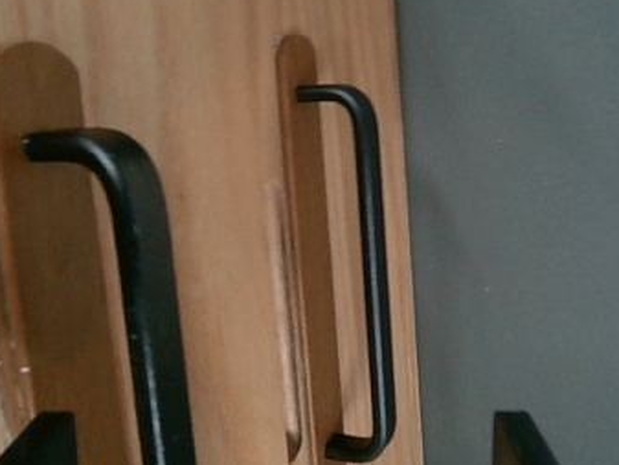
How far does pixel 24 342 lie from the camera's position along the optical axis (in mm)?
169

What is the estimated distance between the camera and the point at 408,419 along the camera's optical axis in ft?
1.44

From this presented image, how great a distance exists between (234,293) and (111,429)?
0.08 meters

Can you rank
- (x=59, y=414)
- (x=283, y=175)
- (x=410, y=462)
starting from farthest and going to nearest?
(x=410, y=462) → (x=283, y=175) → (x=59, y=414)

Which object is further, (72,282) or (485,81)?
(485,81)

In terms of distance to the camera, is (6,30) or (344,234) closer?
(6,30)

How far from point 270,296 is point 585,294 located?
0.20 meters

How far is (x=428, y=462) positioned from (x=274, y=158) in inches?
10.77

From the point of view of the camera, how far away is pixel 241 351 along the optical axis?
26.7cm

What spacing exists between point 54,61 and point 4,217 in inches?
1.65

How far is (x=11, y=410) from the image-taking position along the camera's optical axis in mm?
170

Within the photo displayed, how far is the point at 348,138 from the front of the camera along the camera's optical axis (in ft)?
1.14

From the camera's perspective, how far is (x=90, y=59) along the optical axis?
191mm

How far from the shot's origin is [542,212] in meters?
0.40

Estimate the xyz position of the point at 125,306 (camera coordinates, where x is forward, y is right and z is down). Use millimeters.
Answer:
(164, -42, 17)

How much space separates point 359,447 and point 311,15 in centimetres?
19.7

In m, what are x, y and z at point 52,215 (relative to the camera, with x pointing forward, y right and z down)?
(0.176, -0.063, -0.004)

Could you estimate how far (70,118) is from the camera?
0.594 feet

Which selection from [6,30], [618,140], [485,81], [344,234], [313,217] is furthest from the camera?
[485,81]

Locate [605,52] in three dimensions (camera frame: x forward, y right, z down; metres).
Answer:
(0.360, 0.154, -0.094)

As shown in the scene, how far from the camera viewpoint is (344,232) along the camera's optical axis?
0.34 metres

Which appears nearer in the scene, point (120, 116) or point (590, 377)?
point (120, 116)
